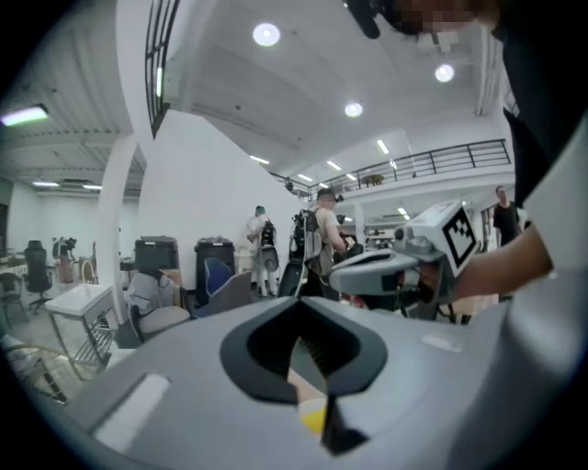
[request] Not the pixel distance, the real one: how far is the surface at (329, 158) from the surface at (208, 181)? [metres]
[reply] 6.27 m
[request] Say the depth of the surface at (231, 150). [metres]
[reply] 2.73 m
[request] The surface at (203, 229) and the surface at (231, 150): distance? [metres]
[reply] 1.87 m
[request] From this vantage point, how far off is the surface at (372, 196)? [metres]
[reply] 4.52 m
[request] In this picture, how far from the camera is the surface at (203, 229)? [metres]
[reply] 2.35 m
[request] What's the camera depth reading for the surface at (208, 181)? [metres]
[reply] 2.40 m
